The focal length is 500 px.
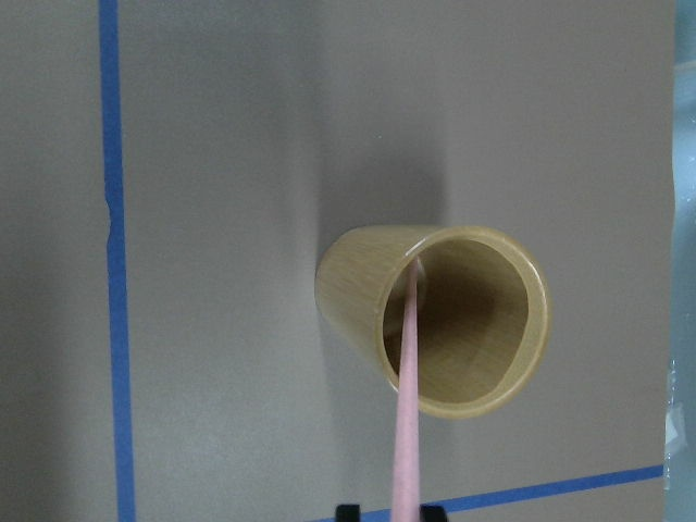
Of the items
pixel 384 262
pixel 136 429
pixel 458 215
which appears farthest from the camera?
pixel 458 215

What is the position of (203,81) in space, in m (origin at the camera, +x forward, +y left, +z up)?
(0.299, 0.087, 0.106)

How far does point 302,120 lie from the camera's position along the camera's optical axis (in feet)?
1.033

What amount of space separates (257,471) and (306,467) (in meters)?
0.031

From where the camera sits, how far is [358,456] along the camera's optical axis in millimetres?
337

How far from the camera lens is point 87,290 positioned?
290 mm

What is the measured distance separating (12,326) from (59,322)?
0.024 meters

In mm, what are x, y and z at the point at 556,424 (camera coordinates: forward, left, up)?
(373, -153, -123)

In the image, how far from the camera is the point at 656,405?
39.4 cm

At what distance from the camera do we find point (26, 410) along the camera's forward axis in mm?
286

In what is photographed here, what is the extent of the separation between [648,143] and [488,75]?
0.140 metres

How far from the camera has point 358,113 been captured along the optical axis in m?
0.323

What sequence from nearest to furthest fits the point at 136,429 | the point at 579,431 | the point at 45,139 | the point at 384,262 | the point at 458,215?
the point at 384,262 < the point at 45,139 < the point at 136,429 < the point at 458,215 < the point at 579,431

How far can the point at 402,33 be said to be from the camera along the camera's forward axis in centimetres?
32.7

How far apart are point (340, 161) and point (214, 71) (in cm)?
9.3

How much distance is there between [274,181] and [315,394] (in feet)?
0.458

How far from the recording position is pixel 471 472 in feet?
1.174

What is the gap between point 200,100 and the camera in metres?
0.300

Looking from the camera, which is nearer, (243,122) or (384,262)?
(384,262)

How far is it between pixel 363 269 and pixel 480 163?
15.5cm

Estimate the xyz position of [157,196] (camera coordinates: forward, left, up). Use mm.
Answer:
(297, 113, 37)

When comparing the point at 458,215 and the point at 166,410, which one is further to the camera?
the point at 458,215

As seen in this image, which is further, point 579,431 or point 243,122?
point 579,431
